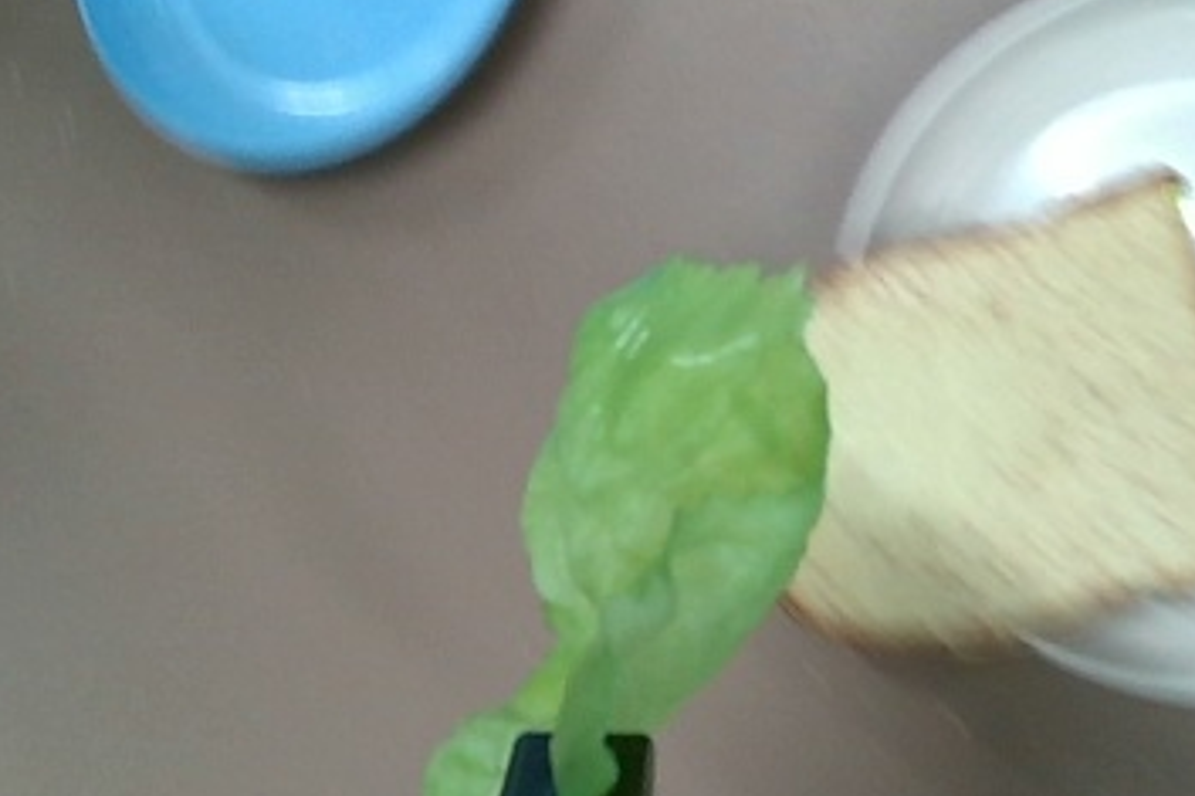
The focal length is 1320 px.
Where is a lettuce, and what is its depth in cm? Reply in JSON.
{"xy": [675, 486], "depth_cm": 15.0}
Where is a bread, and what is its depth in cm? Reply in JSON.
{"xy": [1040, 428], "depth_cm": 35.3}
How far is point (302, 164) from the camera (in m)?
0.455
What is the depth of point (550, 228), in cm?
44.2
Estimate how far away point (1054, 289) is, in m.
0.356
